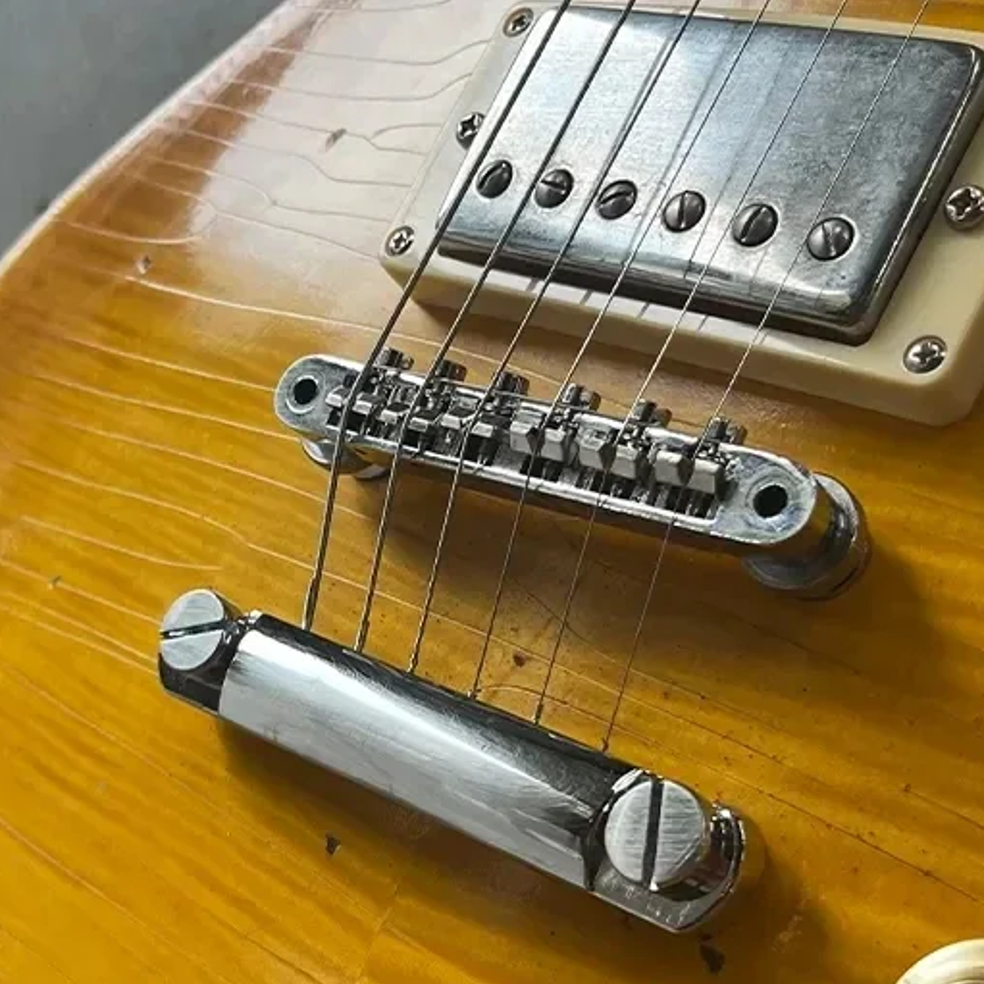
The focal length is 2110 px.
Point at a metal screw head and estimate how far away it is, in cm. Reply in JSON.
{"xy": [657, 832], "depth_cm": 28.4}
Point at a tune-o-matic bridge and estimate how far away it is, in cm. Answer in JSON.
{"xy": [586, 461], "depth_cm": 30.7}
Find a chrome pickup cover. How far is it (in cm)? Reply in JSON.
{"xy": [728, 162], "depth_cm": 31.3}
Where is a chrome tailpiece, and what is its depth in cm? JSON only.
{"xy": [461, 763], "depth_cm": 30.3}
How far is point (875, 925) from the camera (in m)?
0.28
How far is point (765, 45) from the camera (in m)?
0.32
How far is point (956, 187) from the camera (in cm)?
29.5
